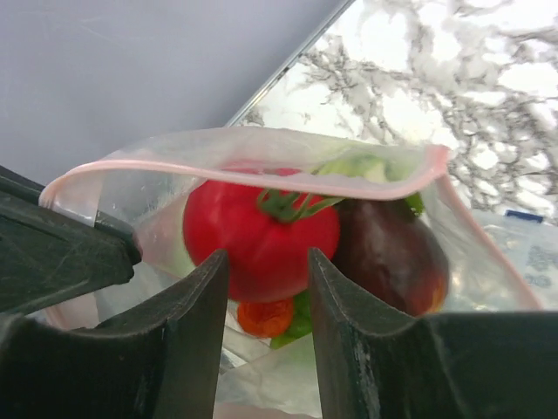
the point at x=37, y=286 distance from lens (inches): 3.9
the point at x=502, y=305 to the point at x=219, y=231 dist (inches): 10.7
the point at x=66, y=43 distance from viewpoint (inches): 14.8
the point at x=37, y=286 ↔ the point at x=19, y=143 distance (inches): 16.4
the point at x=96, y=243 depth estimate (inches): 4.0
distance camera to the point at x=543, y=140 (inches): 13.0
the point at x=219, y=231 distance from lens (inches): 6.3
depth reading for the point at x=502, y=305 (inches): 11.6
